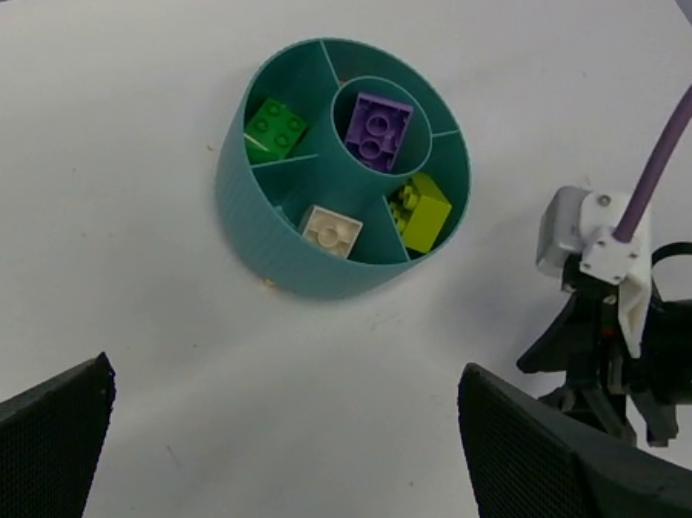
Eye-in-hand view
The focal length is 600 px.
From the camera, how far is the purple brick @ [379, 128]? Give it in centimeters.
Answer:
approximately 35.0 centimeters
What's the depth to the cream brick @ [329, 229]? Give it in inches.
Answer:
approximately 14.2 inches
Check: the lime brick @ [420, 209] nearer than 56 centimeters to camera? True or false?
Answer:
true
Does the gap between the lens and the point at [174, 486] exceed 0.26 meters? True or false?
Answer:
true
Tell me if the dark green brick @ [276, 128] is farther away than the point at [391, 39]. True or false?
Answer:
false
